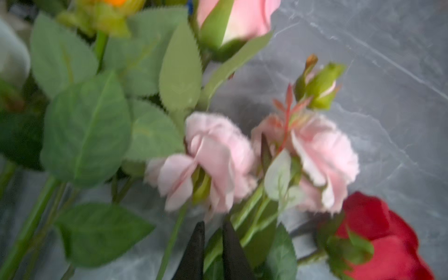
sideways and up-down end effector shift to the red rose at (x=395, y=263): Right: 12.2 centimeters; down: 2.7 centimeters.
TCP to the green stem at (x=165, y=257) along tool axis: 0.9 centimeters.
the green stem at (x=165, y=257) left-right relation to gripper: Left.
